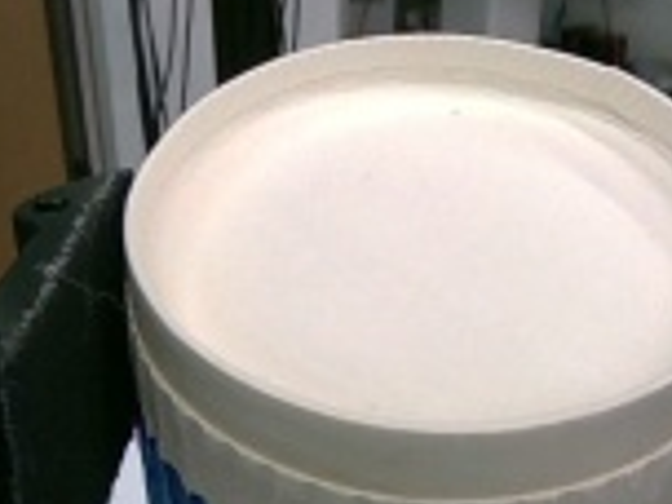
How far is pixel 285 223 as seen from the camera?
95mm

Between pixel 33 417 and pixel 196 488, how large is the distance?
16 millimetres

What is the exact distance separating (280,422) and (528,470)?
0.020 meters

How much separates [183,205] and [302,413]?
1.19 inches

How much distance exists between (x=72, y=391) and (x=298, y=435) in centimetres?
2.4

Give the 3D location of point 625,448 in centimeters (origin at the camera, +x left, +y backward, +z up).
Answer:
(-2.4, -7.7, -1.6)

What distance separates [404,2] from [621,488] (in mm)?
3210

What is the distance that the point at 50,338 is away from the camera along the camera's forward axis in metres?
0.084

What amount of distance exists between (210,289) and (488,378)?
2.7cm

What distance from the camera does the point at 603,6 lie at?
3455mm

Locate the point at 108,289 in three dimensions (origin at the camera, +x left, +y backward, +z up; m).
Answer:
(0.023, -0.097, -0.004)

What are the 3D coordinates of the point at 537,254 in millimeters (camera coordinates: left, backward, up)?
(-19, -93, 0)

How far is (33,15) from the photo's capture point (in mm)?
1959

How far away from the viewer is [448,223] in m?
0.095

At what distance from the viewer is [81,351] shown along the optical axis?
0.294 feet

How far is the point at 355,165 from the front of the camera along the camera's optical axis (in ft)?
0.334

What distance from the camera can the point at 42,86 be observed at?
6.646 feet

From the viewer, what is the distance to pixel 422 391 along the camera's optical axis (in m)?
0.080
